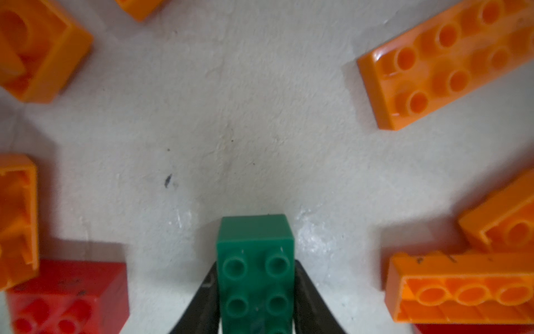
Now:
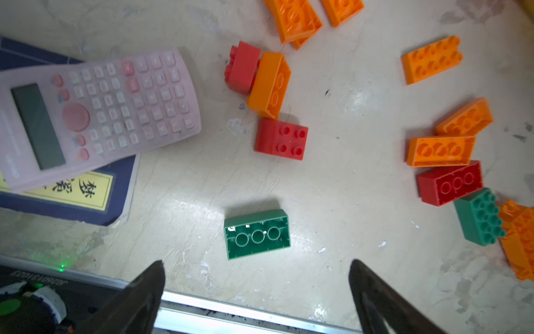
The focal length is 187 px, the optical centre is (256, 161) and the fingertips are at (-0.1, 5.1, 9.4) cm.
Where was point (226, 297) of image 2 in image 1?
out of view
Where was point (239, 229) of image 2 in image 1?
out of view
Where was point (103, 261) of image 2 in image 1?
out of view
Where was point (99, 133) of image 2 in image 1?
out of view
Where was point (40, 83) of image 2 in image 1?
out of view
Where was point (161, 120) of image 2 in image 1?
out of view
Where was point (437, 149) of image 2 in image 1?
[460, 294]
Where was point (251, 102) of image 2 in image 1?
out of view
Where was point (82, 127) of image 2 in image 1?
out of view
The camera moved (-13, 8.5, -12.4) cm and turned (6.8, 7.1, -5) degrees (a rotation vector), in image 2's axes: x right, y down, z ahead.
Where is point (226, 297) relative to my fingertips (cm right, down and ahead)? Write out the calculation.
Same point in image 1: out of view, so can't triangulate
Depth by eye ~ 20.9 cm
Right of the camera ~ -3.3 cm
Down from the camera ~ 14.3 cm
From the fingertips = (right, down, depth) - fingertips = (-3.3, 14.3, 20.9) - (-0.1, 5.1, 9.4) = (-3.2, 9.2, 11.5) cm
Between the fingers? no
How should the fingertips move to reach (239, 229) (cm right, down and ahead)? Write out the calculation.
Same point in image 1: out of view, so can't triangulate
Depth by eye ~ 18.6 cm
Right of the camera ~ -1.7 cm
Down from the camera ~ 6.3 cm
From the fingertips = (right, down, depth) - fingertips = (-1.7, 6.3, 18.6) - (-0.1, 5.1, 9.4) = (-1.6, 1.2, 9.2) cm
Between the fingers? no
